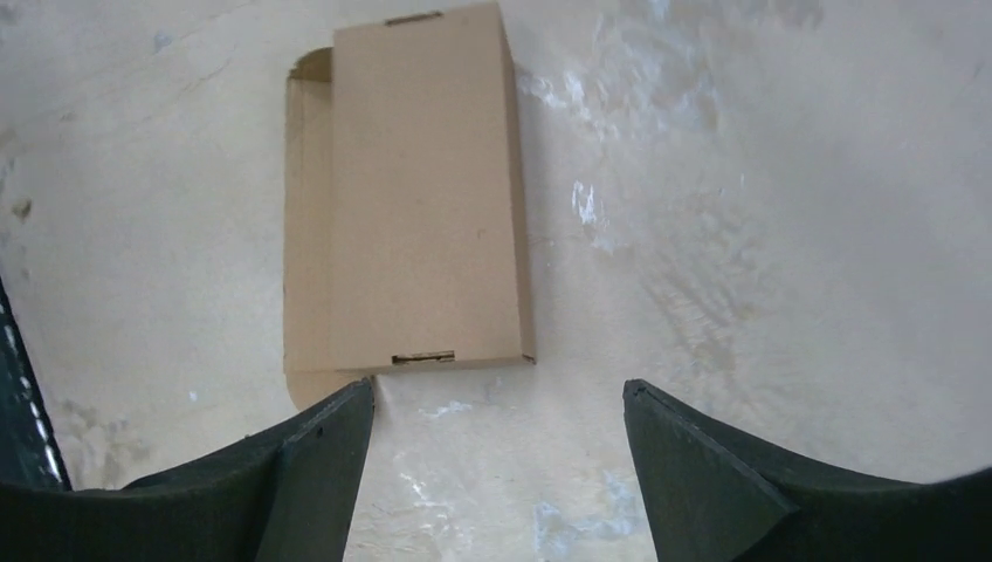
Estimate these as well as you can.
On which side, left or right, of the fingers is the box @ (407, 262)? Left for the box @ (407, 262).
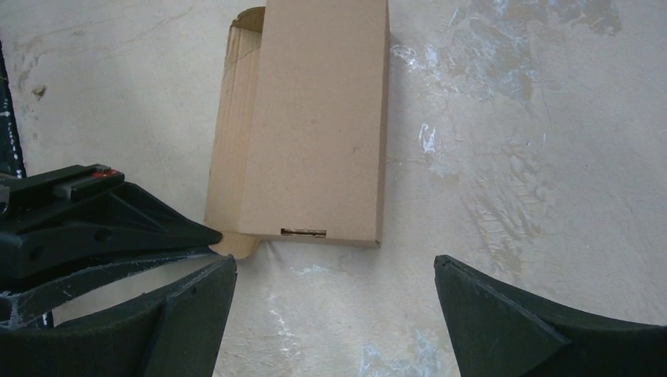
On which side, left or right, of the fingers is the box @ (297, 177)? Left for the box @ (297, 177).
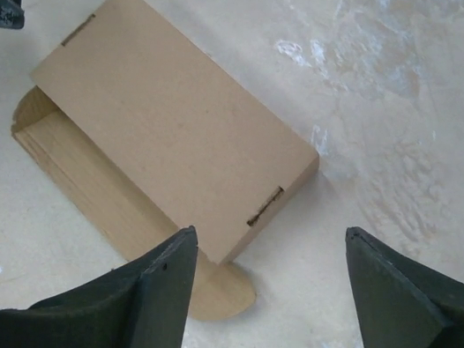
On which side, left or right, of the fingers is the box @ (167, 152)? Left for the box @ (167, 152).
